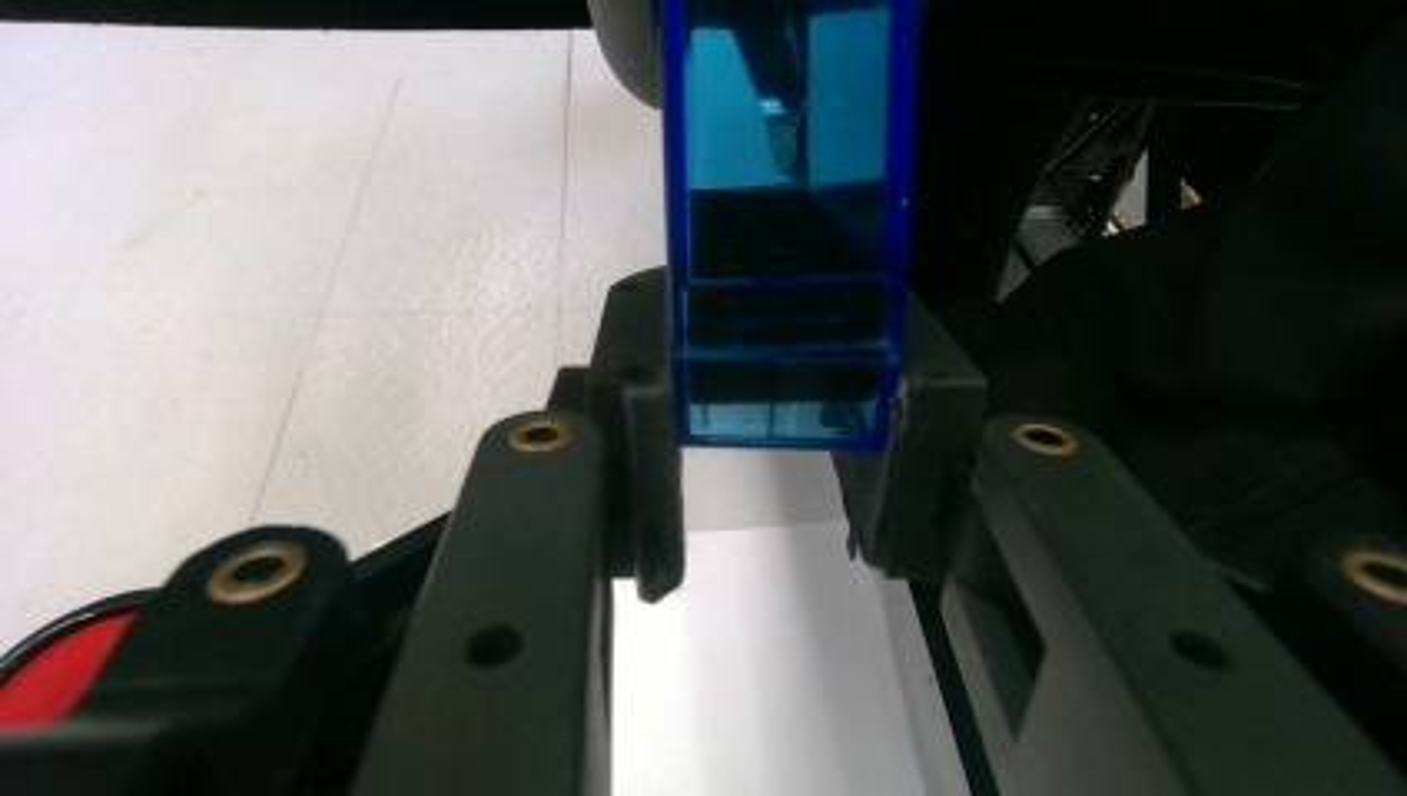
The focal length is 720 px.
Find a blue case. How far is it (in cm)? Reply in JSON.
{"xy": [788, 71], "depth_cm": 8.3}
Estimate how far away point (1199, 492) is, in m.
0.254
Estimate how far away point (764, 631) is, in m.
0.207
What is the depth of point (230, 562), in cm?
6.2
